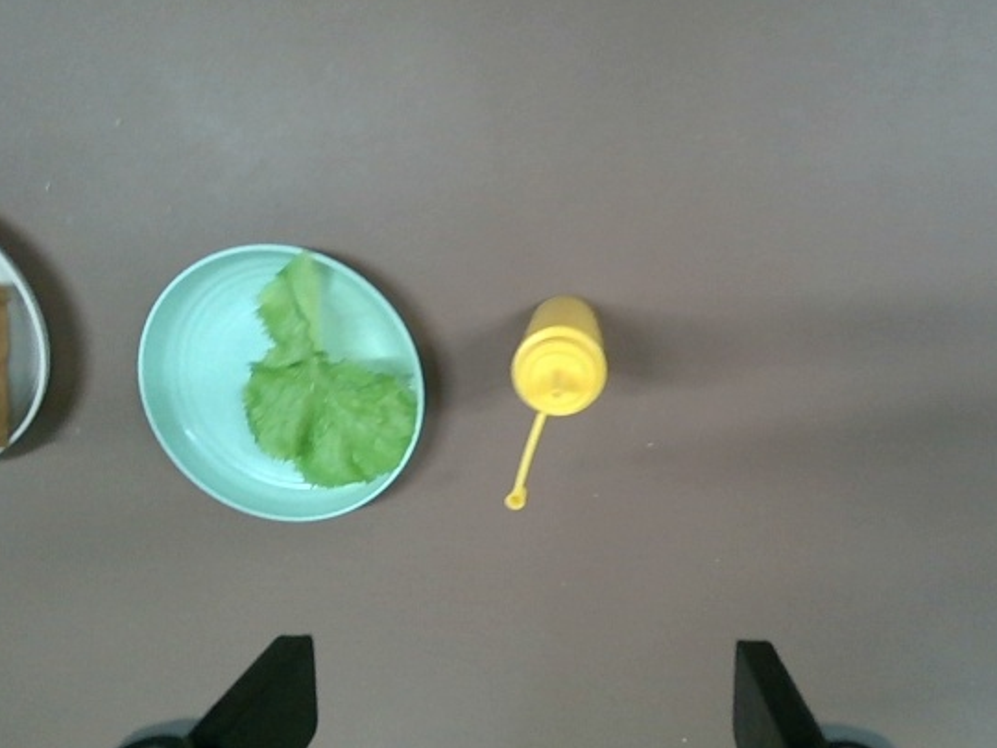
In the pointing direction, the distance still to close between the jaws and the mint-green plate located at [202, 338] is 35.4 centimeters.
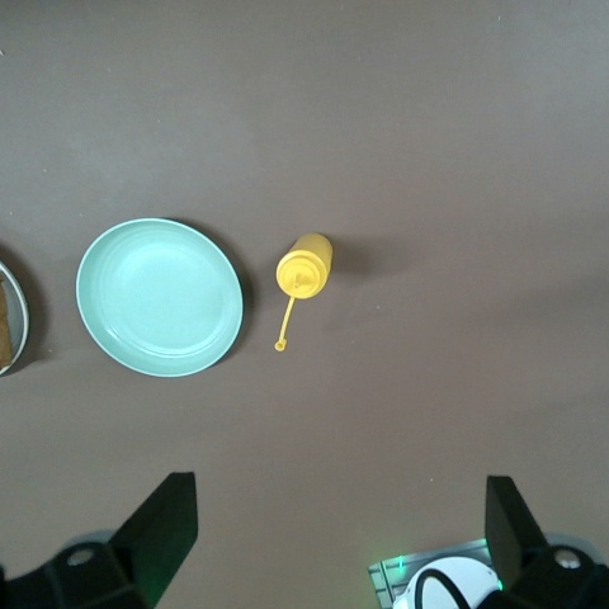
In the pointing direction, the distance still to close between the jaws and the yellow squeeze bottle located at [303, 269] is 30.2 centimeters.
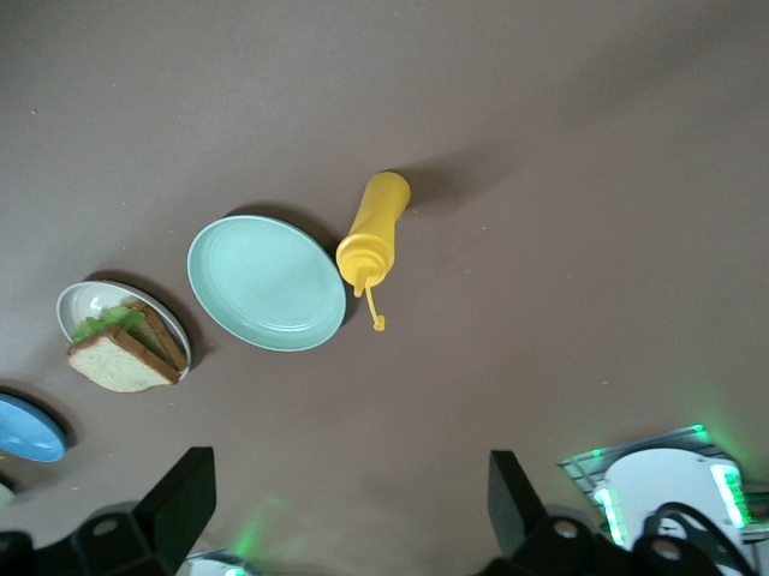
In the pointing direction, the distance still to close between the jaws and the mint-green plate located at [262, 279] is 42.4 centimeters.
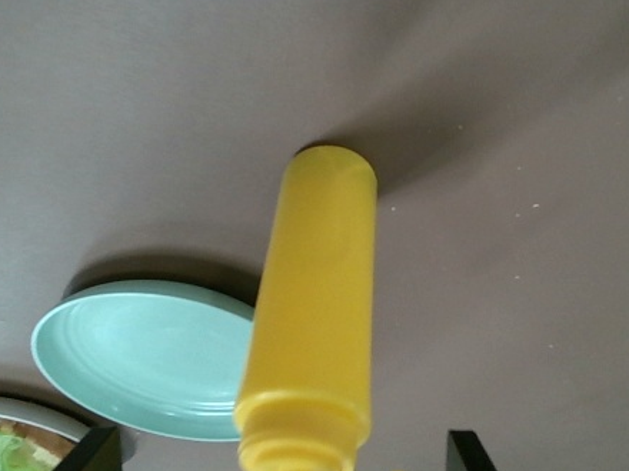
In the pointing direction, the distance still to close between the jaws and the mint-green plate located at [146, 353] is 24.1 centimeters.
